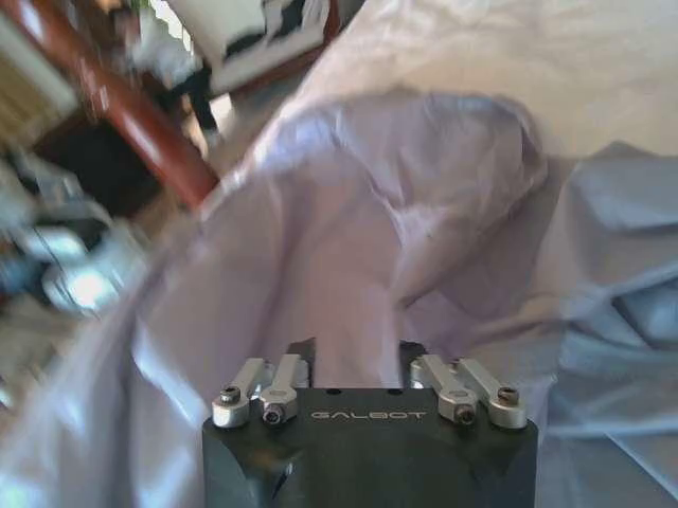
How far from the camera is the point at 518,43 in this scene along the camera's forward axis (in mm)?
516

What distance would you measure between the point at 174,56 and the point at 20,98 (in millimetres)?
1573

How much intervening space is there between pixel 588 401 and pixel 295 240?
29.9 cm

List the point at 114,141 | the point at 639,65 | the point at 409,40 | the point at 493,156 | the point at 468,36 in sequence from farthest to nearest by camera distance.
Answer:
the point at 114,141 > the point at 409,40 > the point at 468,36 > the point at 639,65 > the point at 493,156

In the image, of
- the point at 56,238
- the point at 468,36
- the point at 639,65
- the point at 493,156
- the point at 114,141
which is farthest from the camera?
the point at 114,141

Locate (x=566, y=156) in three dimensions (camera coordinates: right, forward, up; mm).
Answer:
(198, 351, 86)

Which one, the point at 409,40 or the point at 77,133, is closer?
the point at 409,40

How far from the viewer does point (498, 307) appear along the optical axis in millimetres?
272

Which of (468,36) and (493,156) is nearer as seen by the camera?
(493,156)

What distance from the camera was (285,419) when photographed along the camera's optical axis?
0.125 meters

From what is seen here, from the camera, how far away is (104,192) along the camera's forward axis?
3092mm

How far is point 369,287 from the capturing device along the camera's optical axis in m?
0.348

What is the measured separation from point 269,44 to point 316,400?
3.522 meters

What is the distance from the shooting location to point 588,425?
207 millimetres

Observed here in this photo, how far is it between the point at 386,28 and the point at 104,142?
114.77 inches

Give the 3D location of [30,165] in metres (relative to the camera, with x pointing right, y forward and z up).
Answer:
(-1.688, 2.279, 0.508)

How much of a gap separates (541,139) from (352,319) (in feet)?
0.800

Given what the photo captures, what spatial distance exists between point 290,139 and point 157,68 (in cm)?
346.8

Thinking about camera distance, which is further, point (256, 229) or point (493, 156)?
point (256, 229)

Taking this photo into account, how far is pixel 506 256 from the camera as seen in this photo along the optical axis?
295 mm

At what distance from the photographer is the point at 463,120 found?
37.3 cm

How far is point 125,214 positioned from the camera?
321.9 cm

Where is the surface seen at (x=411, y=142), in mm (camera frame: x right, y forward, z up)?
(76, 405, 112)
